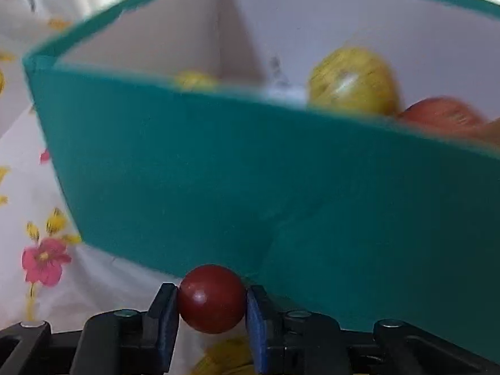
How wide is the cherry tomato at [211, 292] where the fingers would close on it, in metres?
About 0.020 m.
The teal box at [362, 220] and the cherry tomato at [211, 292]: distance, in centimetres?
About 5.5 cm.
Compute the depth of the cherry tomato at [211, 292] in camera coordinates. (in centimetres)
About 11.7 cm.
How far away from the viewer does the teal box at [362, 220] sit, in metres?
About 0.132 m.
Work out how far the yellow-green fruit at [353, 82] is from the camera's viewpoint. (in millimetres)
About 250 mm.
